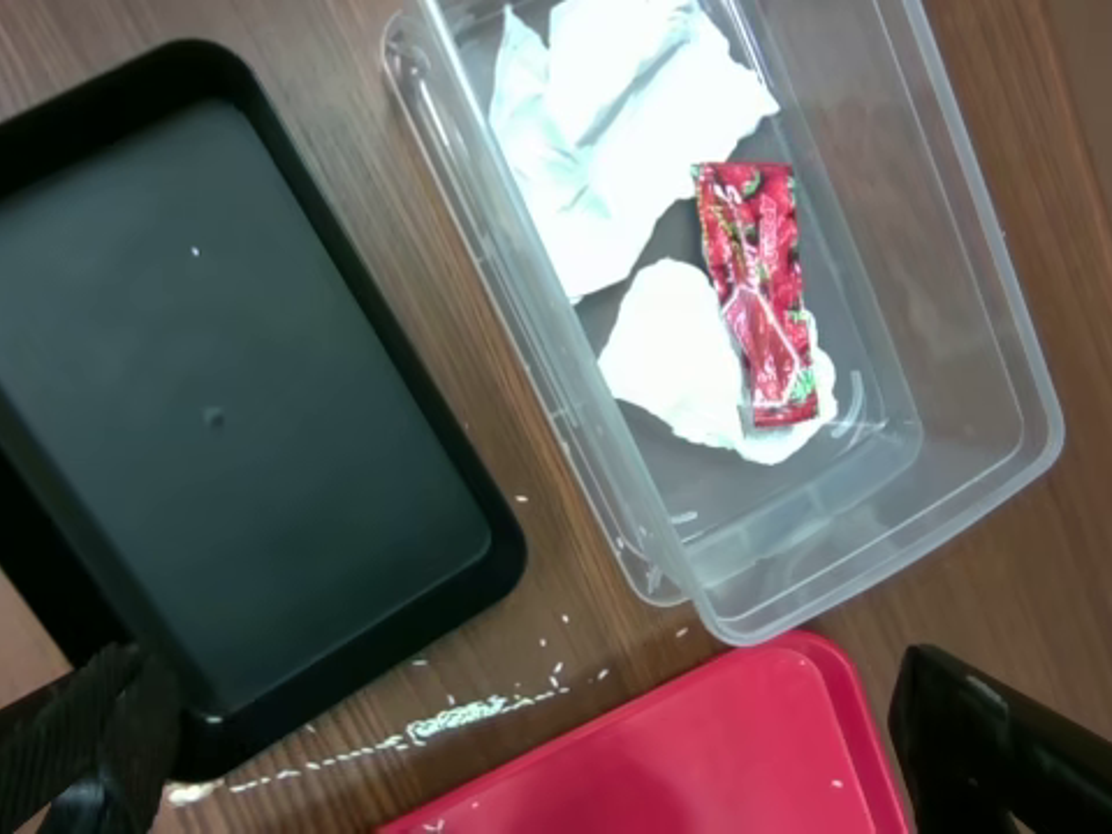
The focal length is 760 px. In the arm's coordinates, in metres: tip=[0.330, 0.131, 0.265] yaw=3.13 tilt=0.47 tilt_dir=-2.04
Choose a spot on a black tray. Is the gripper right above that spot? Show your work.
Black tray: pixel (93, 297)
Where the gripper would land: (404, 465)
Gap right in the image ~ -0.137 m
Gap up in the image ~ 0.075 m
Image right, in the arm's axes = (cos(yaw), sin(yaw)) = (cos(3.13), sin(3.13)) = (-1.000, 0.012)
Image up, in the arm's axes = (-sin(yaw), cos(yaw)) = (-0.012, -1.000)
Move = gap right * image right + gap up * image up = -0.137 * (-1.000, 0.012) + 0.075 * (-0.012, -1.000) = (0.136, -0.077) m
Goal = tip + move = (0.330, 0.131) + (0.136, -0.077) = (0.466, 0.054) m
Length of the move = sqrt(0.136**2 + (-0.077)**2) = 0.156 m
Lined up (within 0.02 m)? 0.156 >= 0.02, so no
